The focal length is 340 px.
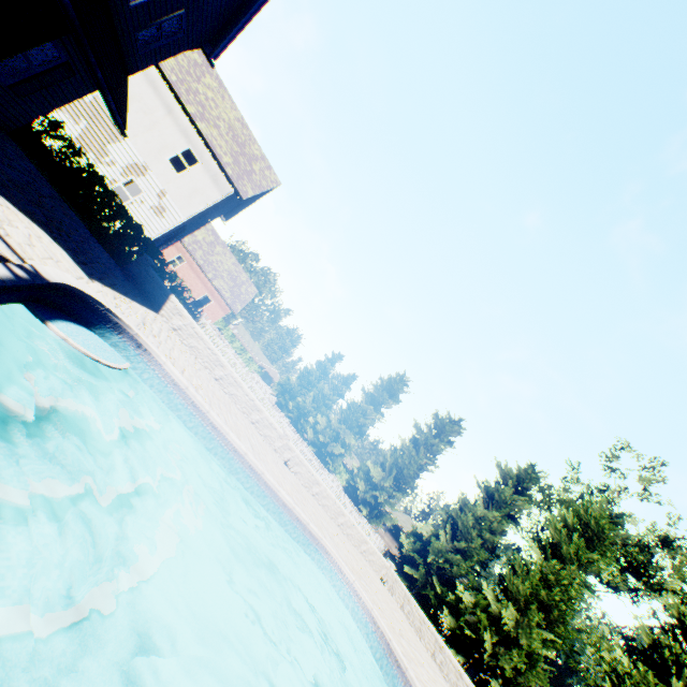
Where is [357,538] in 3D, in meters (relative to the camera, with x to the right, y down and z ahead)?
(0.77, 10.39, 18.31)

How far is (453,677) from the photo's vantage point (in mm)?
14453

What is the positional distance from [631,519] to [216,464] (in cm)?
3107

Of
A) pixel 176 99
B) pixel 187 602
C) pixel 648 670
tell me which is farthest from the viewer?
pixel 176 99

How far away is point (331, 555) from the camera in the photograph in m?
11.4

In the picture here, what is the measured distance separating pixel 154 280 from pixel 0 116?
5622 mm

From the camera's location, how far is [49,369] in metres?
5.61

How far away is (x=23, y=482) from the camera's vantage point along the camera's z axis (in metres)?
4.80

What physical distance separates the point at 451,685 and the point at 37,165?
24901 millimetres

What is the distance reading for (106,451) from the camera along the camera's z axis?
6.98 m

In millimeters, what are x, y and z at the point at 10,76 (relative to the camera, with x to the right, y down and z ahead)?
(-8331, -6668, 8586)

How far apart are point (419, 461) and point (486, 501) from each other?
5366mm

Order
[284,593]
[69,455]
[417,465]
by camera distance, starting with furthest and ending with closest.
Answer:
[417,465]
[284,593]
[69,455]

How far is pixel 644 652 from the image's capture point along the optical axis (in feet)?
47.0

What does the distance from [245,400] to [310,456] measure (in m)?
7.31

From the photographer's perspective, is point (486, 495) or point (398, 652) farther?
point (486, 495)

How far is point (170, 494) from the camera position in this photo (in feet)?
29.8

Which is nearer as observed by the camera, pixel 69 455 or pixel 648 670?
pixel 69 455

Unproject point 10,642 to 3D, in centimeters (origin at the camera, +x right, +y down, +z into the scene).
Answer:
(-396, 356, 409)

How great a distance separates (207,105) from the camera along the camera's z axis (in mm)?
20750

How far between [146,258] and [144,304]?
184cm

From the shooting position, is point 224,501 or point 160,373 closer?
point 160,373

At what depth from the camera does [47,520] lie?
5.24m
